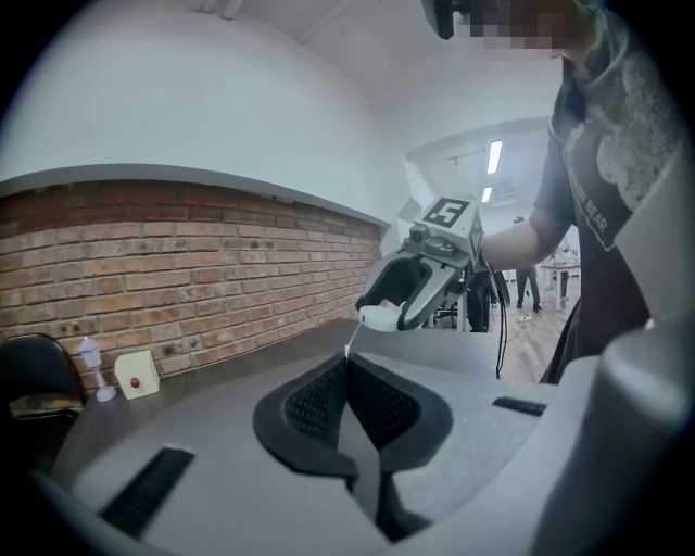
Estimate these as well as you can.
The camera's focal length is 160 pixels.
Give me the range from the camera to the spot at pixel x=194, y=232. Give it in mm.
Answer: Roughly 469mm from the viewpoint.
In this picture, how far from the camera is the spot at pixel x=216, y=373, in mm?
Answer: Close to 418mm.
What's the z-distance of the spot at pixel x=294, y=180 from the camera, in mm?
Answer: About 664mm.
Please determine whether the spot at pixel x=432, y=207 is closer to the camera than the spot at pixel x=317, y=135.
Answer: Yes.
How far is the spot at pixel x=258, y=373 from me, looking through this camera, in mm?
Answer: Close to 443mm.
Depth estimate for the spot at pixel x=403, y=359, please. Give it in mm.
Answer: It's 476mm away.
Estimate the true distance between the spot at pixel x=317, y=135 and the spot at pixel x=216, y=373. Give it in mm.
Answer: roughly 1248mm
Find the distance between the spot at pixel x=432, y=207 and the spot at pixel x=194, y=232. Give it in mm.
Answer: I get 733mm.
